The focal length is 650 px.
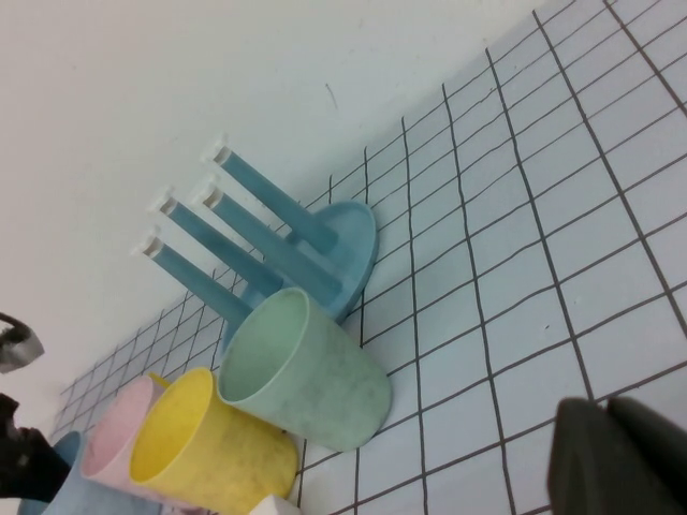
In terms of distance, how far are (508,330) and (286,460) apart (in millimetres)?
154

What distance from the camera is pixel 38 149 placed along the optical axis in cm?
65.9

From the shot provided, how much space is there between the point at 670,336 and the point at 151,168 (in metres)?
0.526

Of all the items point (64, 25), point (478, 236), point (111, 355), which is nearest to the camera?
point (478, 236)

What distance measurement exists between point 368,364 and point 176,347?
0.377m

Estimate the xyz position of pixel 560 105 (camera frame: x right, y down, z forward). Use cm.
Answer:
(14.9, -10.6, 43.2)

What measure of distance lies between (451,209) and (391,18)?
20.0cm

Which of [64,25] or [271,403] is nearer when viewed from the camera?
[271,403]

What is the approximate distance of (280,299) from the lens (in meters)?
0.375

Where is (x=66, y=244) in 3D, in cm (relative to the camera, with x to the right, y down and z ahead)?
(-30.5, -2.4, 74.2)

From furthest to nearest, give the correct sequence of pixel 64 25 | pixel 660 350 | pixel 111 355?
pixel 111 355 > pixel 64 25 > pixel 660 350

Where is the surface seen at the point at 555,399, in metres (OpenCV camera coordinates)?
(0.101, 0.062, 0.300)

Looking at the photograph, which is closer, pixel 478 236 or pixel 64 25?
pixel 478 236

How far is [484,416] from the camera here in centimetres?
32.3

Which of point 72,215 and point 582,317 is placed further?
point 72,215

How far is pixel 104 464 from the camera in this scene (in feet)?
1.349

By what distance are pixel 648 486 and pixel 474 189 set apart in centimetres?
37.3

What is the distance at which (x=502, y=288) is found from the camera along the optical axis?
1.206 ft

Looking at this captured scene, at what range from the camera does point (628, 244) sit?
32.4cm

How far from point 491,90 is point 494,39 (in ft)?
0.236

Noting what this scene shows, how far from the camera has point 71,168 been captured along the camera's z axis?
2.206 ft

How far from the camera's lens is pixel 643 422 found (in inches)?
3.97

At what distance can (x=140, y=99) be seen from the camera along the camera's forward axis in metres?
0.615
